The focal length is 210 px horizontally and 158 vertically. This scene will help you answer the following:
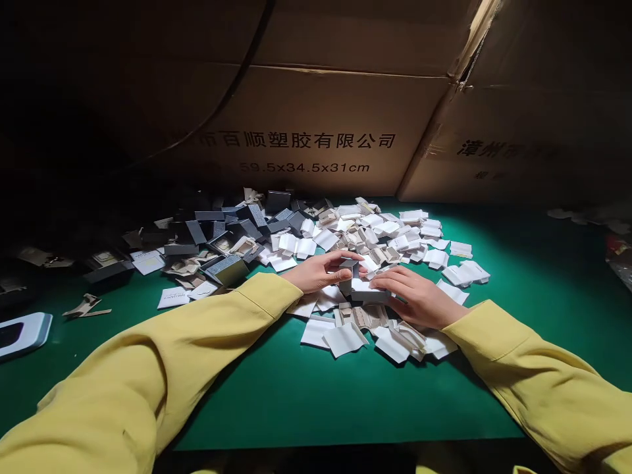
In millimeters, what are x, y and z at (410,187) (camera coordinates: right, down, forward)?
(233, -159, 500)

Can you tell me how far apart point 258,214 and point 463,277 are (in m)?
0.380

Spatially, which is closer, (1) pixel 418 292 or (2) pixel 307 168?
(1) pixel 418 292

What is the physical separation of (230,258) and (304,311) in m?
0.149

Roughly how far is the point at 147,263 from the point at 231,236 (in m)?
0.147

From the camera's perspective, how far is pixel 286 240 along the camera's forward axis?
389 mm

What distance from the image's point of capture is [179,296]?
0.332 metres

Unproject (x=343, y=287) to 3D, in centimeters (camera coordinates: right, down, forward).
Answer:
(4.2, 9.9, 30.9)

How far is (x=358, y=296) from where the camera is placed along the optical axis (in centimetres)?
30.2

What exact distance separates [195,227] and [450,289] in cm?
44.8

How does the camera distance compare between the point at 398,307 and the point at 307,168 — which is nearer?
the point at 398,307

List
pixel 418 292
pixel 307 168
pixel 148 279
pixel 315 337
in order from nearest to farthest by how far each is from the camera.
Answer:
pixel 418 292 → pixel 315 337 → pixel 148 279 → pixel 307 168

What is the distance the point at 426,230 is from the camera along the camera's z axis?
441 millimetres

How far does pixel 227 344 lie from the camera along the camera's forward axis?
0.802ft

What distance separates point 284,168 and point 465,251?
17.57 inches

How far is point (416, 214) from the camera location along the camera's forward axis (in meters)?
0.463

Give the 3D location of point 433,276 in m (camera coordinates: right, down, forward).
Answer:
(0.218, 0.097, 0.375)

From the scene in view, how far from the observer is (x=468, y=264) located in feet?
1.207

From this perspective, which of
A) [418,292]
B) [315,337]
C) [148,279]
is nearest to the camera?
[418,292]

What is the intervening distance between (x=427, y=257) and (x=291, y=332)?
29.4 cm

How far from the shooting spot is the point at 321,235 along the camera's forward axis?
16.51 inches

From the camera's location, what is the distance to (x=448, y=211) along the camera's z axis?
1.767 ft
